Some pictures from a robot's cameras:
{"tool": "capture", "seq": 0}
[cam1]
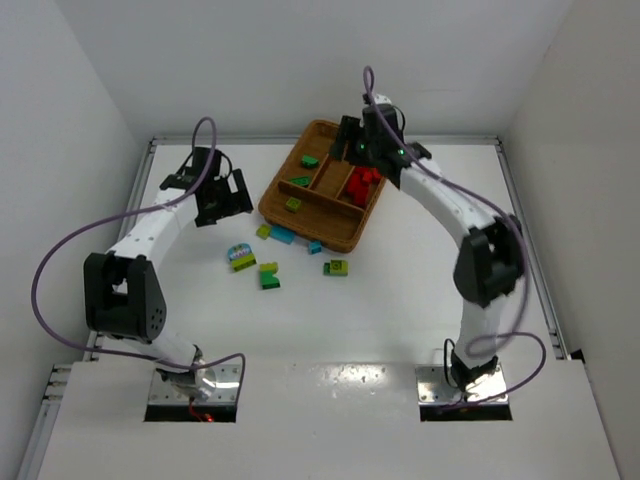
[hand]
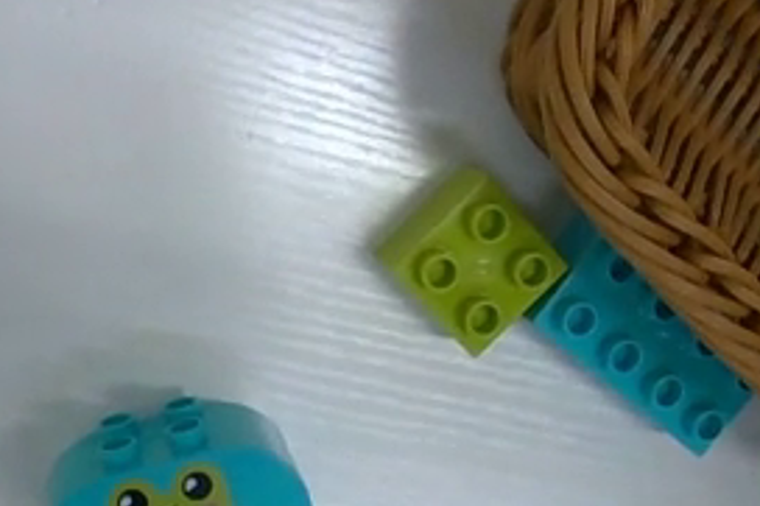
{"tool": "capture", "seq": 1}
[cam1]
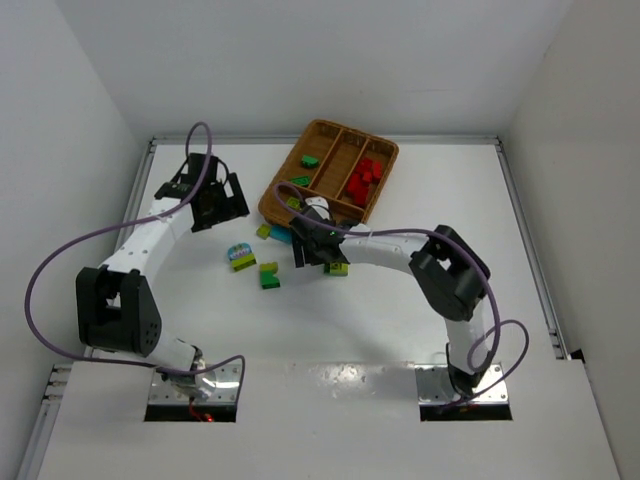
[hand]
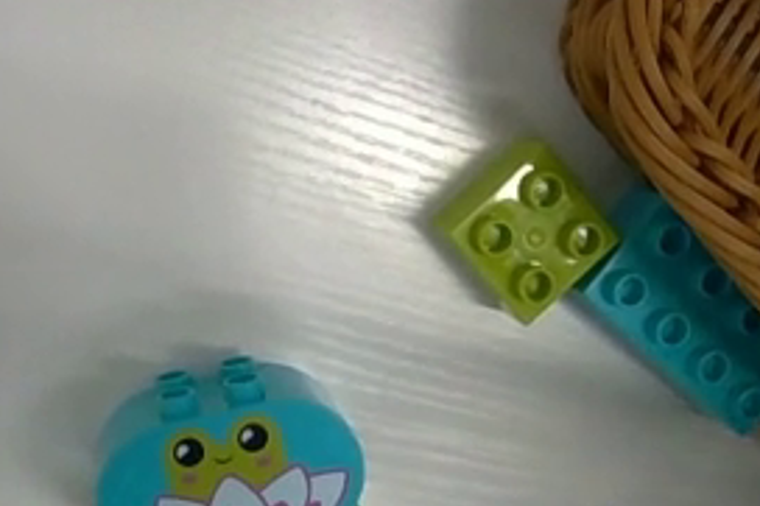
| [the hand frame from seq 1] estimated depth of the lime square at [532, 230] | 265 millimeters. |
